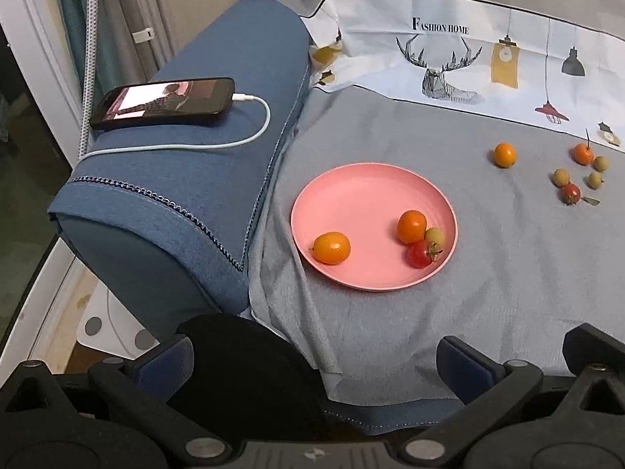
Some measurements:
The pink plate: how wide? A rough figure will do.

The pink plate: about 20 cm.

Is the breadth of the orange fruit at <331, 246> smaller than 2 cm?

Nope.

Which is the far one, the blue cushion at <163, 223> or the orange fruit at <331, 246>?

The orange fruit, I'd say.

